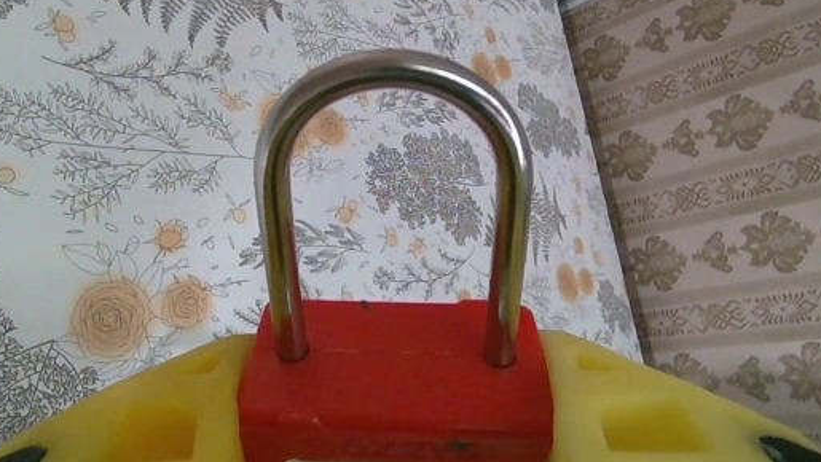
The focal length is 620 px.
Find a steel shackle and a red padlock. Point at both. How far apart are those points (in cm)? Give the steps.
Steel shackle: at (346, 75), depth ≈ 6.3 cm
Red padlock: at (378, 421), depth ≈ 7.2 cm
Gap in the image plane ≈ 3.9 cm
Depth gap = 7.2 - 6.3 = 0.9 cm
Total distance = sqrt(gap in the image plane^2 + depth gap^2) = sqrt(3.9^2 + 0.9^2) = 4.0 cm
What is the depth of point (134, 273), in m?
0.33
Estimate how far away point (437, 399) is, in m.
0.07
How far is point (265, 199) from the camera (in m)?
0.07
